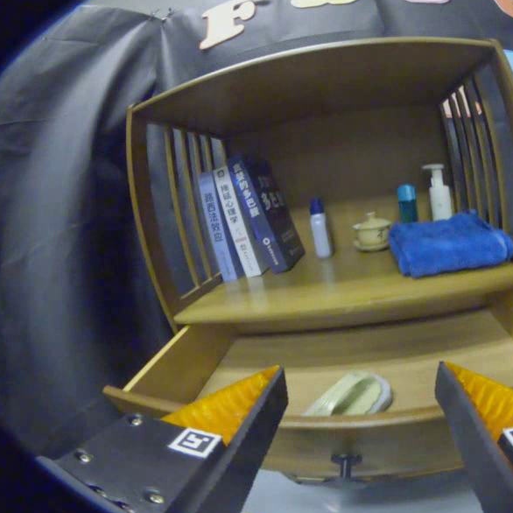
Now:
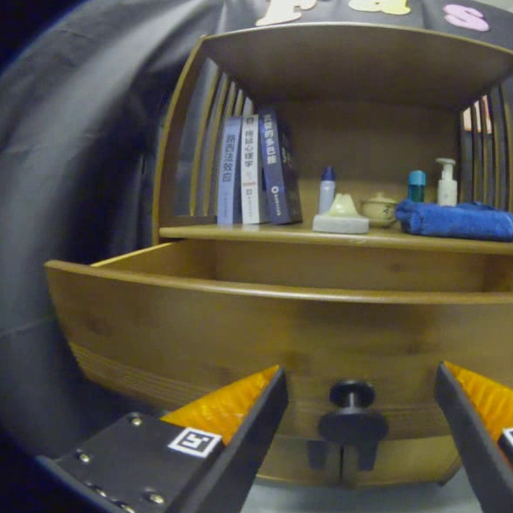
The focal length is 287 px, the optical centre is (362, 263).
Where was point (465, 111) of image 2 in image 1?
[444, 103]
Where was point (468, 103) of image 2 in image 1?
[446, 95]
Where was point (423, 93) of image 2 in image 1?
[392, 95]
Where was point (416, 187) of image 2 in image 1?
[407, 203]
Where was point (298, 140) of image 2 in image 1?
[279, 173]
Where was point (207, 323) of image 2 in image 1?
hidden
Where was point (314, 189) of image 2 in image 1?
[306, 224]
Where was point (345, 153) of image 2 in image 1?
[329, 174]
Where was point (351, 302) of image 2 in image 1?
[329, 427]
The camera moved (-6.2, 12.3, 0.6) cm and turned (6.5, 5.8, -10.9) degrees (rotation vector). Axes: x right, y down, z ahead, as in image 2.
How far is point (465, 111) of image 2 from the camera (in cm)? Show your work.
Same point in image 1: (444, 103)
Lens distortion: too large to triangulate
Depth ≈ 61.1 cm
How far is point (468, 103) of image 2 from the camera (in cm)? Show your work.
Same point in image 1: (446, 95)
Lens distortion: too large to triangulate
Depth ≈ 56.5 cm
